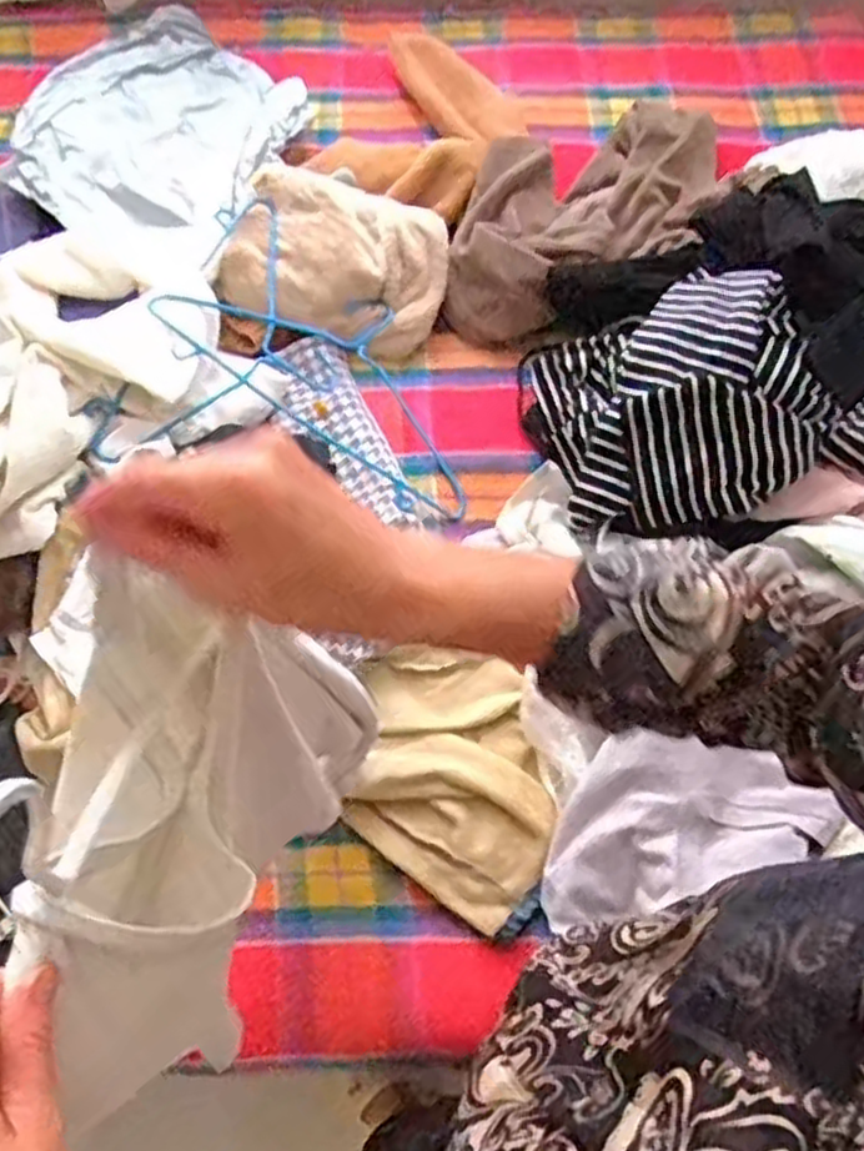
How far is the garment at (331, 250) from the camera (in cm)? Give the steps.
Endpoints: (235, 226), (442, 300)
Actual size: about 29.0 cm
Size in the image = sqrt((442 - 235)^2 + (300 - 226)^2) = 220 px
Focal length: about 900 px
Depth = focal length * actual size / size in the image = 900 * 29.0 / 220 = 118.6 cm
